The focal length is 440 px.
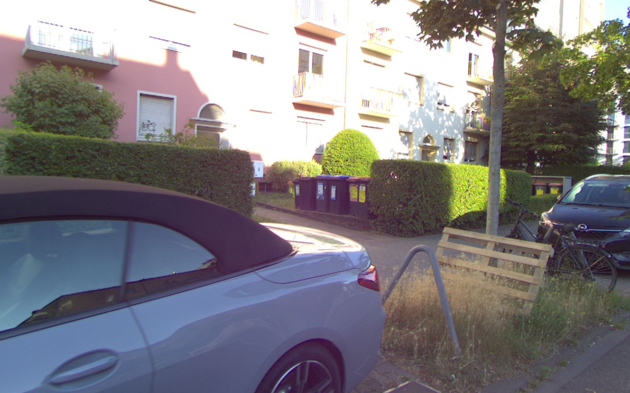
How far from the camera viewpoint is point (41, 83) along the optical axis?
31.3 ft

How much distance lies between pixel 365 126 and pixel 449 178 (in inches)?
402

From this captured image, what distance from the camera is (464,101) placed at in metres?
26.1

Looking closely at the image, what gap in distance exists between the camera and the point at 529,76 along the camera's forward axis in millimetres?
25596

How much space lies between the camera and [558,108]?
952 inches

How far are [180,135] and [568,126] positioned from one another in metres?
21.5

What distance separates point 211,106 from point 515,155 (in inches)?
746

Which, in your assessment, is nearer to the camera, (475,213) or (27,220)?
(27,220)

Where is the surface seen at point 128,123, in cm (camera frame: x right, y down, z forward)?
(-583, -220, 1329)

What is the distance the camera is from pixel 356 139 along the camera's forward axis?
1693cm

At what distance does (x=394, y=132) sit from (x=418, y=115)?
2.23m

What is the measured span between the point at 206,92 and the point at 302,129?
15.6ft

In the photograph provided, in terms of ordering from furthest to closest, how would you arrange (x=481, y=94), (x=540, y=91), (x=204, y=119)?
(x=481, y=94)
(x=540, y=91)
(x=204, y=119)

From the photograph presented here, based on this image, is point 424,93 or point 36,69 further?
point 424,93

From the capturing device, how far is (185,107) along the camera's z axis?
1449 centimetres

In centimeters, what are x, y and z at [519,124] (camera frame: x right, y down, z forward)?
(1233, -420, 2695)

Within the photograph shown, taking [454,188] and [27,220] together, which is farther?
[454,188]

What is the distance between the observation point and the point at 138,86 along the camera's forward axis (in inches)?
527

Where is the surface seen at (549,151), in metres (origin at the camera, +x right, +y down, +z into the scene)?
(14.21, -2.68, 27.18)

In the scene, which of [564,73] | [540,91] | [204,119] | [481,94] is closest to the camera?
[204,119]

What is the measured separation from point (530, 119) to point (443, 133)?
4982 millimetres

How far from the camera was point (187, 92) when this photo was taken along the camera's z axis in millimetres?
14529

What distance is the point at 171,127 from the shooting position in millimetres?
14357
